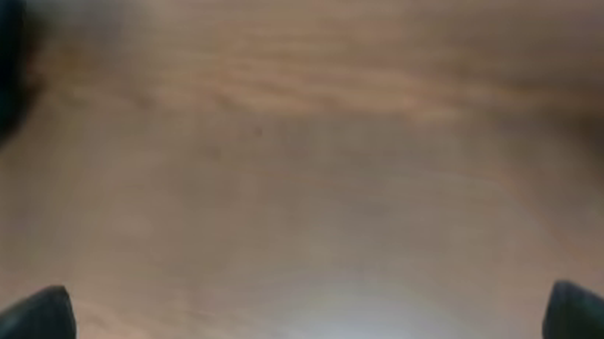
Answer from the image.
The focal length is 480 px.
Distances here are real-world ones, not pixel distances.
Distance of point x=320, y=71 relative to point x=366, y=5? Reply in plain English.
The vector from point x=366, y=5 to point x=320, y=71 has a length of 2.3 inches.

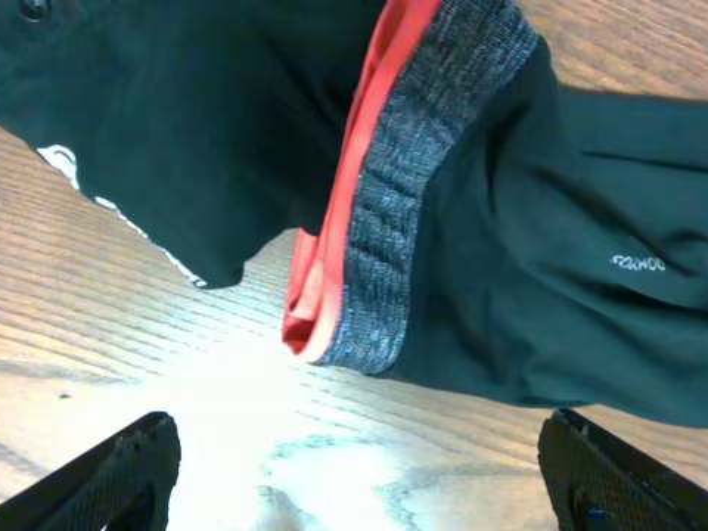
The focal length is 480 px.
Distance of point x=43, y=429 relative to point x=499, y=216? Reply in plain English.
The vector from point x=499, y=216 to point x=43, y=429 has a length of 11.1 inches.

